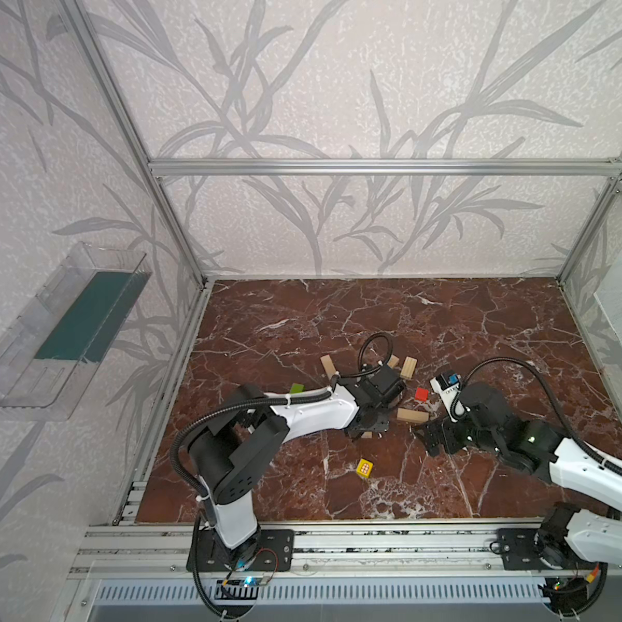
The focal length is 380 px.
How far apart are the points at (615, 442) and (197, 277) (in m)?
1.259
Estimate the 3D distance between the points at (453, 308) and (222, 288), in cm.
73.3
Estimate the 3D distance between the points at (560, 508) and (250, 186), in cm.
101.9
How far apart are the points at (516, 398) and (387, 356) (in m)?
0.413
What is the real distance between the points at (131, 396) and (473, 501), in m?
0.839
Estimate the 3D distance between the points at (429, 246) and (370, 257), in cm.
19.0
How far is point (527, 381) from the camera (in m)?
1.004
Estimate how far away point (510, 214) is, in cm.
111.5
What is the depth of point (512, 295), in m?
1.205
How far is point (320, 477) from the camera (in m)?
0.846
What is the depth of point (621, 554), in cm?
55.8
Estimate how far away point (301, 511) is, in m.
0.805
